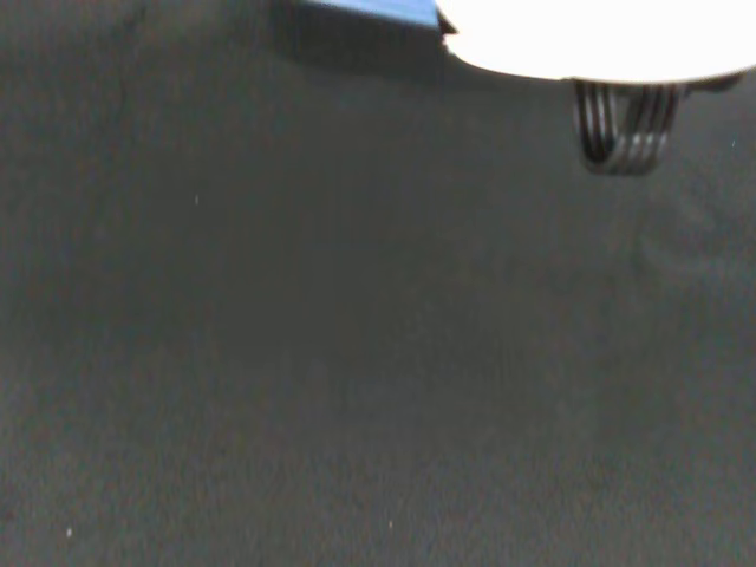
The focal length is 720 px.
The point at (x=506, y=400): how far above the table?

0 millimetres

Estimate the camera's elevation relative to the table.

319 millimetres

